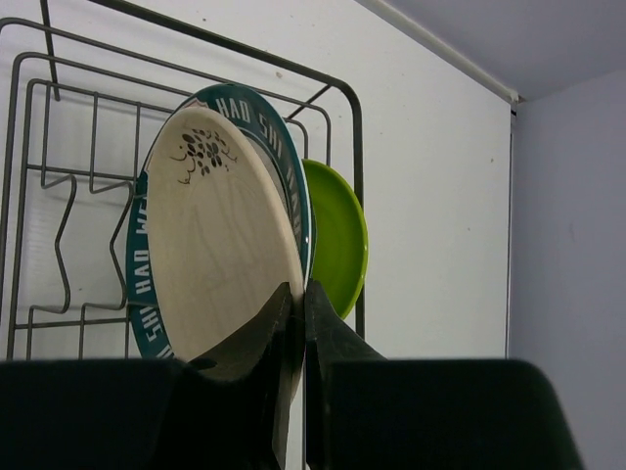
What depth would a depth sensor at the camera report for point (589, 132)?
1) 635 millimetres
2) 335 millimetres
1
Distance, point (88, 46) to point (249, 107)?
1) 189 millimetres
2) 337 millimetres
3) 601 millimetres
1
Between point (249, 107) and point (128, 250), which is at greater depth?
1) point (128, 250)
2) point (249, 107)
1
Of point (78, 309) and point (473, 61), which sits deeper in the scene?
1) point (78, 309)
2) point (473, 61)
2
